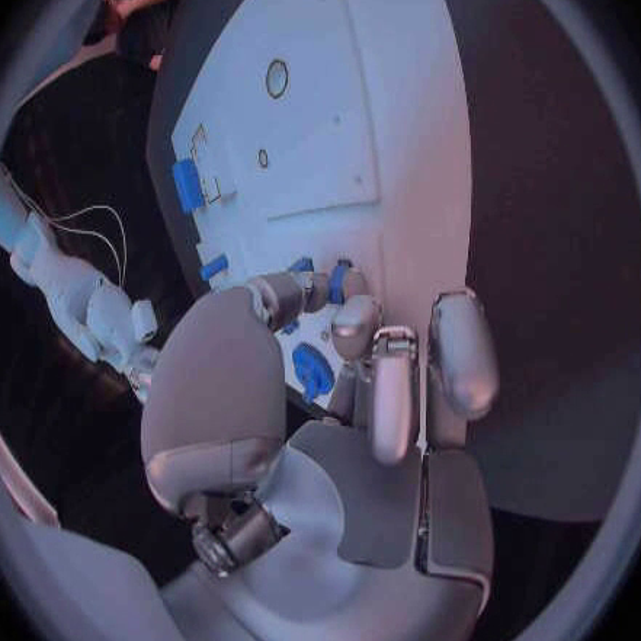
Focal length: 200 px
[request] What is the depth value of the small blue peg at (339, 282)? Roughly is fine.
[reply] 12 cm
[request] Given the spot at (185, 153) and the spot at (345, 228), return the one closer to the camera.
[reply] The spot at (345, 228)
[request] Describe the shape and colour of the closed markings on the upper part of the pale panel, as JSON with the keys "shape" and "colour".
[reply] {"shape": "ring", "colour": "dark"}
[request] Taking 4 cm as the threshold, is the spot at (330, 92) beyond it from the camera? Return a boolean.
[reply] True
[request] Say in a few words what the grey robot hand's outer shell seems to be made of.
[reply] Smooth plastic or metal
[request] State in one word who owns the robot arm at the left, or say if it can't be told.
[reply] Unknown
